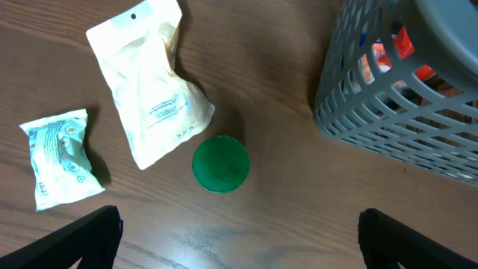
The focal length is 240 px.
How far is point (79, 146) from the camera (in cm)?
32.5
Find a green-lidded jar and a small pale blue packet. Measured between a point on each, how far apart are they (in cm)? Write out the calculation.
Green-lidded jar: pixel (220, 162), depth ≈ 27.4 cm
Small pale blue packet: pixel (57, 155), depth ≈ 29.2 cm
Gap across the image ≈ 20.0 cm
Depth gap = 29.2 − 27.4 = 1.8 cm
Straight-line distance = √(gap across the image² + depth gap²) = √(20.0² + 1.8²) = 20.1 cm
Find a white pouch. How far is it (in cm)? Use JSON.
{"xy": [149, 89], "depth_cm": 33.5}
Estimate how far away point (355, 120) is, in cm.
24.9
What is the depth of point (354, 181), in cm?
36.7
